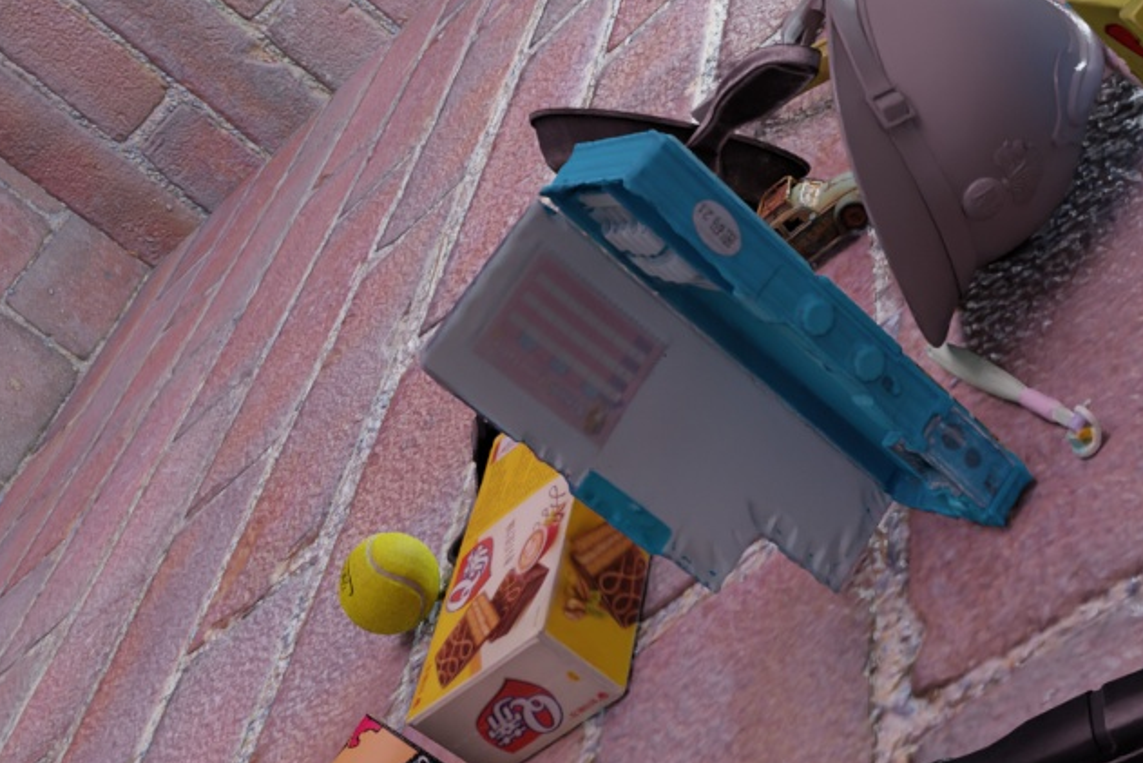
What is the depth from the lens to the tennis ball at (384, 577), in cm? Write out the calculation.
Edges: (389, 530), (389, 636)
True size across the line of sight ≈ 6.9 cm
Apparent size = 636 - 530 = 106 px
Focal length ≈ 1660 px
Depth = focal length × true size / apparent size = 1660 × 6.9 / 106 = 108.1 cm
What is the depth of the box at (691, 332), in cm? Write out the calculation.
Edges: (563, 166), (1002, 525)
True size across the line of sight ≈ 23.4 cm
Apparent size = √((1002 - 563)² + (525 - 166)²) = 567 px
Depth = focal length × true size / apparent size = 1660 × 23.4 / 567 = 68.5 cm
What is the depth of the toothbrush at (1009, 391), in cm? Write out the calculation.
Edges: (941, 343), (1102, 448)
True size across the line of sight ≈ 8.7 cm
Apparent size = √((1102 - 941)² + (448 - 343)²) = 192 px
Depth = focal length × true size / apparent size = 1660 × 8.7 / 192 = 75.2 cm
